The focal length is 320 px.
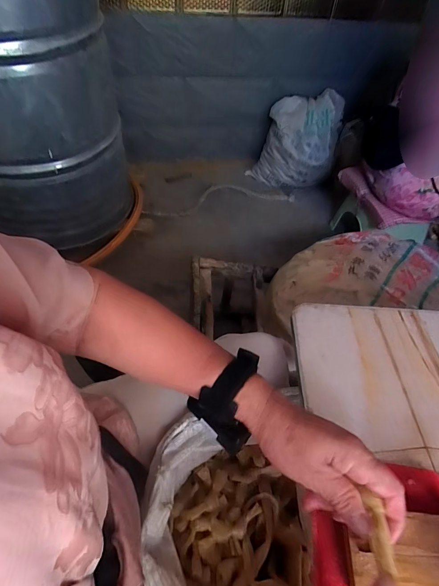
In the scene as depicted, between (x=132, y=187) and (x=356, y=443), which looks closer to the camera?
(x=356, y=443)

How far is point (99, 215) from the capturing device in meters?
1.103

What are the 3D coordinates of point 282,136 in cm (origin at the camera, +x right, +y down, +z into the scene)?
(25.6, -64.1, 132.3)

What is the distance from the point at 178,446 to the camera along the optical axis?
1.227ft

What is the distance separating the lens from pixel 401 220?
99.6 cm

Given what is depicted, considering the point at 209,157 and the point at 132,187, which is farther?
the point at 209,157

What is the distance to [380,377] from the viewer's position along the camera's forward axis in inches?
15.39

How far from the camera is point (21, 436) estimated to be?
17.3cm

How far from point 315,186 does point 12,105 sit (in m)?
1.116

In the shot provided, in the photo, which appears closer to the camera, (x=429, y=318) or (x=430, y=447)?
(x=430, y=447)

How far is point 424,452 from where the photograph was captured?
0.337 m

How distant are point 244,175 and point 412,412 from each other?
1336 millimetres

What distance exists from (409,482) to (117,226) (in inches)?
45.29

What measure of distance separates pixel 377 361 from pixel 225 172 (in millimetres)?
1312

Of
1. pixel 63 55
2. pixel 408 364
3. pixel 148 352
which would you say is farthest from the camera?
pixel 63 55

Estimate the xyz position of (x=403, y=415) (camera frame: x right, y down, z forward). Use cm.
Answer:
(20.5, 13.7, 36.1)

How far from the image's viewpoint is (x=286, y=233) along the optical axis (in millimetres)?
1281

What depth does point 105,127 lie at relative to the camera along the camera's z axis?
965mm

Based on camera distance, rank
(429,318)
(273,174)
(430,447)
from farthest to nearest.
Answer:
(273,174) > (429,318) > (430,447)

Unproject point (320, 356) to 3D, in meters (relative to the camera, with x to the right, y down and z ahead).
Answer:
(0.128, 0.079, 0.408)

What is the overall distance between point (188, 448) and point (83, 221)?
35.54 inches

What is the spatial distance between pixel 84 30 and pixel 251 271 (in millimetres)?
694

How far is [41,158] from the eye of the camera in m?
0.848
